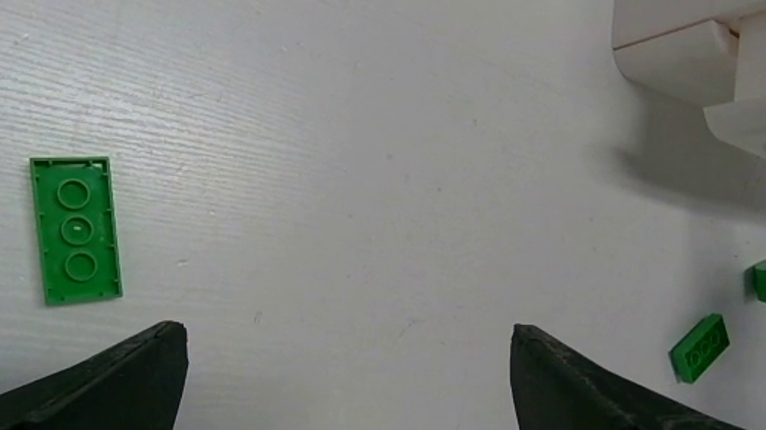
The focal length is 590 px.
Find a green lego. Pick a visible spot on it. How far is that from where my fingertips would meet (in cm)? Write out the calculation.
Where the fingertips would meet: pixel (345, 336), depth ≈ 14.9 cm
Green lego: pixel (71, 188), depth ≈ 26.2 cm
Forward = object depth - fingertip depth = 26.2 - 14.9 = 11.3 cm
Right of the fingertips ≈ -12.6 cm
Down from the fingertips ≈ -5.3 cm
Distance = sqrt(forward^2 + right^2 + down^2) = sqrt(11.3^2 + (-12.6)^2 + (-5.3)^2) = 17.7 cm
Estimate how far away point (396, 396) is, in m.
0.360
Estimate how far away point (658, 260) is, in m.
0.483
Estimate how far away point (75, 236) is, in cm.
26.4
